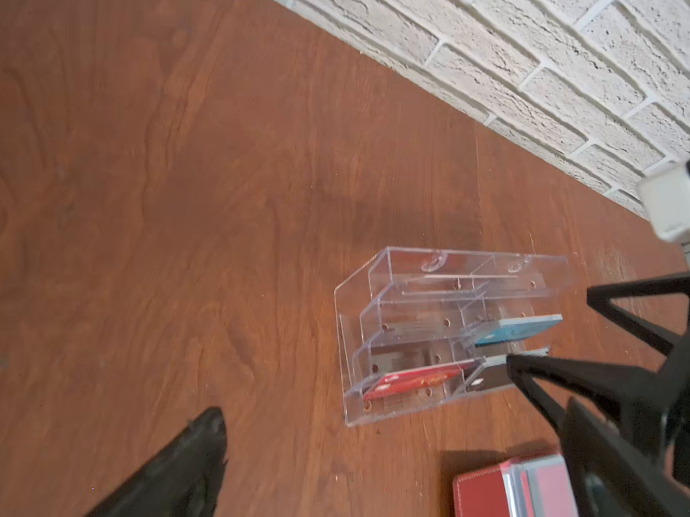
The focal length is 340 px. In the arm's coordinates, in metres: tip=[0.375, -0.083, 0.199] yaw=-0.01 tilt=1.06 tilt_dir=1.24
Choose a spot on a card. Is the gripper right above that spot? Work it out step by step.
Card: at (509, 329)
Going straight down, the gripper lands at: (257, 429)
Gap right in the image ≈ 0.183 m
Gap up in the image ≈ 0.069 m
Image right, in the arm's axes = (cos(yaw), sin(yaw)) = (cos(-0.01), sin(-0.01)) = (1.000, -0.010)
Image up, in the arm's axes = (-sin(yaw), cos(yaw)) = (0.010, 1.000)
Move = gap right · image right + gap up · image up = 0.183 · (1.000, -0.010) + 0.069 · (0.010, 1.000) = (0.184, 0.067) m
New position = tip + move = (0.375, -0.083) + (0.184, 0.067) = (0.559, -0.016) m
Distance to move = √(0.184² + 0.067²) = 0.196 m
Lined up (within 0.02 m)? 0.196 ≥ 0.02, so no
